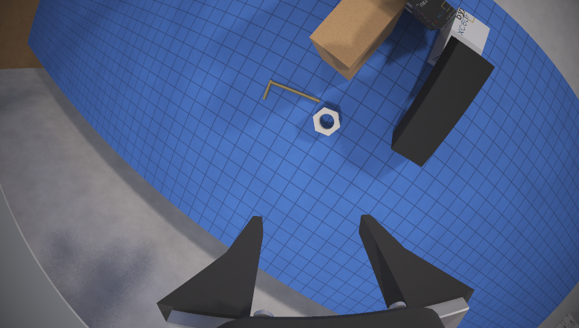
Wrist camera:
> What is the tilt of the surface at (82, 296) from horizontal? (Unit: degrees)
90°
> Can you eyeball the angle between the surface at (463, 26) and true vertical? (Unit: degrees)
90°
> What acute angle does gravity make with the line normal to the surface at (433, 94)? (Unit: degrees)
27°
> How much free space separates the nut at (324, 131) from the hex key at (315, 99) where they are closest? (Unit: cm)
0.9 centimetres
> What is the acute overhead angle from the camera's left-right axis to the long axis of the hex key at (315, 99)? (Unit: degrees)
22°
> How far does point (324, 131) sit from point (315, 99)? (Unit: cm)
4.5 centimetres
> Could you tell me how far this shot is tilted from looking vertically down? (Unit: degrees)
19°
